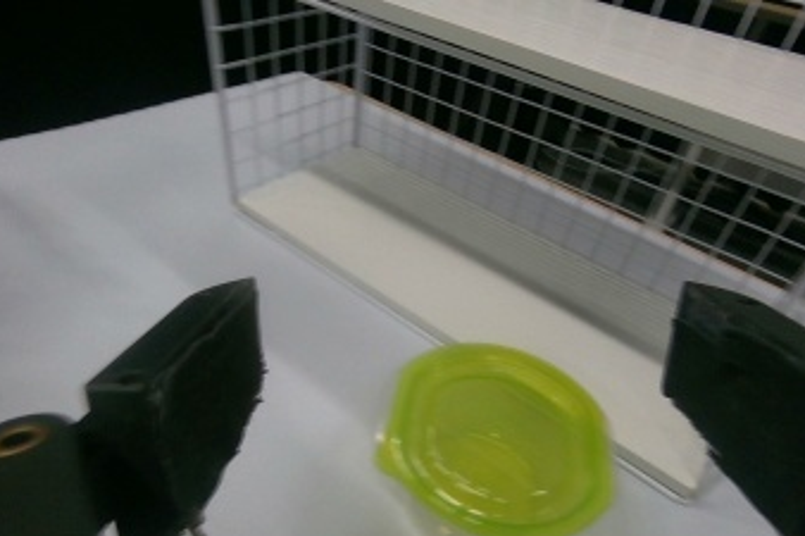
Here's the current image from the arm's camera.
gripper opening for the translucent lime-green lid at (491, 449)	10 cm
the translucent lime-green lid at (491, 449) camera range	24 cm
